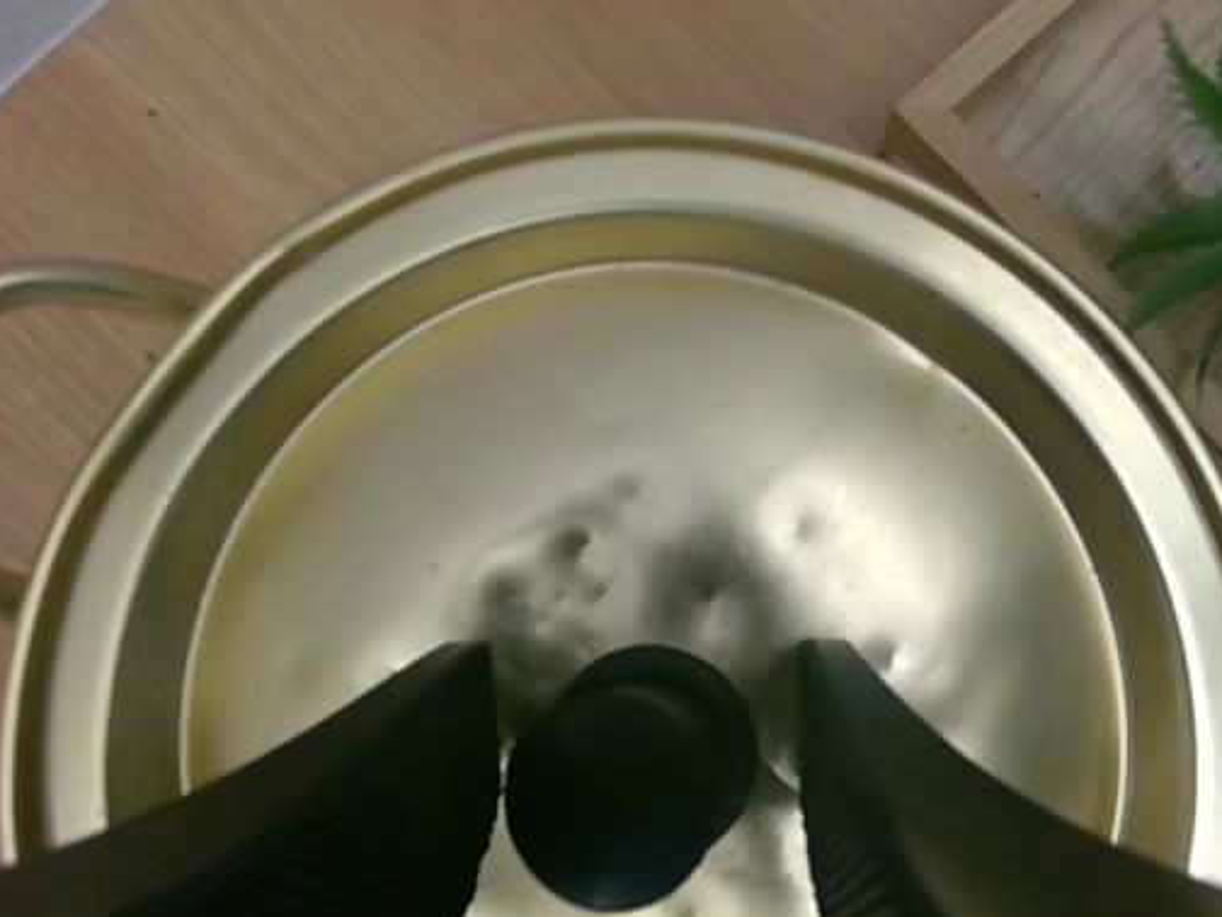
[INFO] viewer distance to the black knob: 109 mm
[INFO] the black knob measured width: 34 mm
